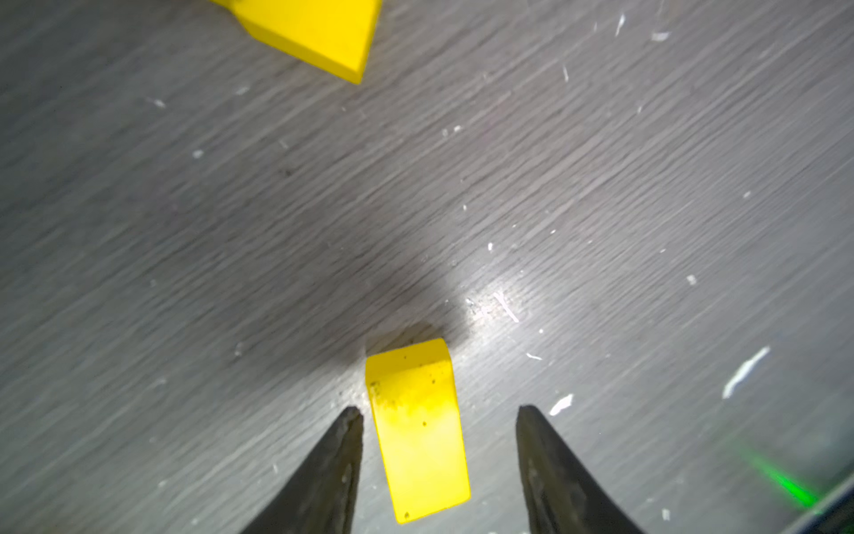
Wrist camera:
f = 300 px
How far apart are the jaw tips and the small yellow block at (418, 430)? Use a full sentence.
Right now, the small yellow block at (418, 430) is 1.2 cm from the gripper tips.
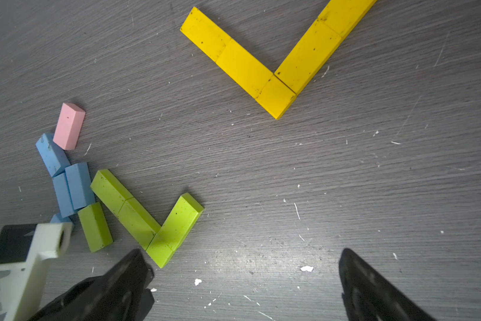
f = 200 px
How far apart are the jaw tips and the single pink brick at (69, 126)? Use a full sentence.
Right now, the single pink brick at (69, 126) is 34.4 cm from the gripper tips.
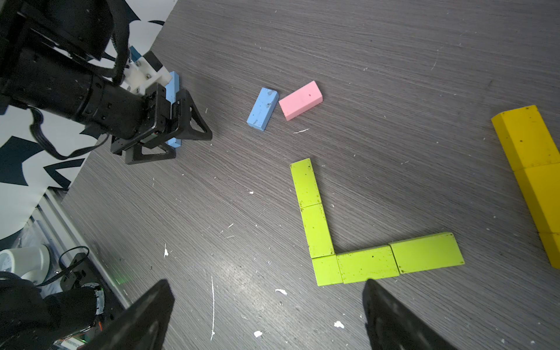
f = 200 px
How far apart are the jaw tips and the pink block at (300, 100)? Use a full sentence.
Right now, the pink block at (300, 100) is 25.7 cm from the gripper tips.
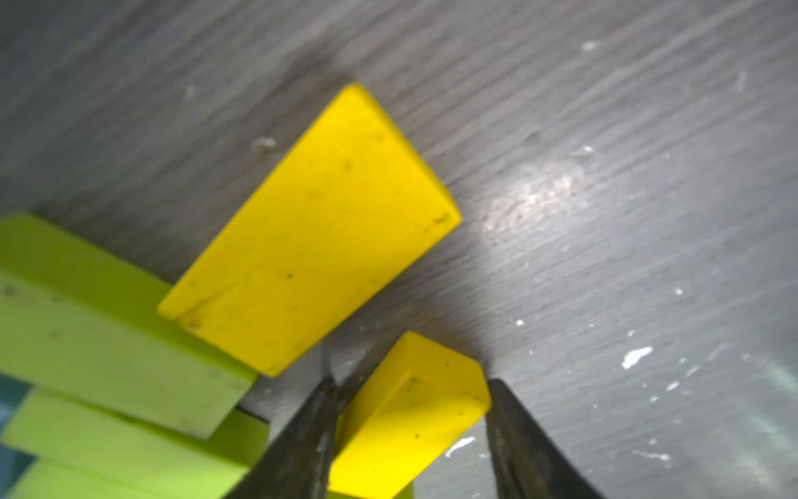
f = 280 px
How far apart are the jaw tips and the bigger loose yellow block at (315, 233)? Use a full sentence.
Right now, the bigger loose yellow block at (315, 233) is 7.0 cm from the gripper tips.
